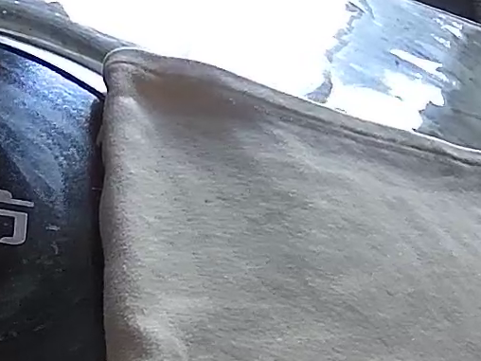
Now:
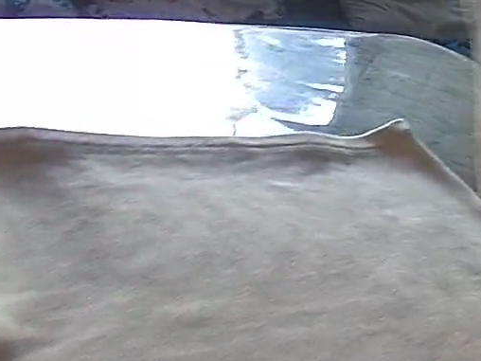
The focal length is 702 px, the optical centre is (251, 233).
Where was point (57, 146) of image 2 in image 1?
[247, 101]
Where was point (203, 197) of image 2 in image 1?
[411, 213]
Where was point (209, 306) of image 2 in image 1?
out of view
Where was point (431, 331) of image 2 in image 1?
out of view
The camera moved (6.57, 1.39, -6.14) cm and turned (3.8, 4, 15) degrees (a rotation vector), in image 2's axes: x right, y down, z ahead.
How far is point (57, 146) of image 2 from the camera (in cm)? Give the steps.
Match in image 1: (247, 101)
Lens distortion: too large to triangulate
Estimated depth ~ 34.8 cm
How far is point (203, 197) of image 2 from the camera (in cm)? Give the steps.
Match in image 1: (411, 213)
Lens distortion: small
Corrected for the turn = (411, 213) rotated by (-3.8, -4, -15) degrees = (356, 225)
Disparity in x = 356 - 203 = 153 px
Pixels from centre = 356 - 251 = 105 px
Depth = (focal length * move right - pixels from centre * move ahead) / disparity = (702 * 6.57 - 105 * (-6.14)) / 153 = (4612.14 - (-644.7)) / 153 = 5256.84 / 153 = 34.4 cm
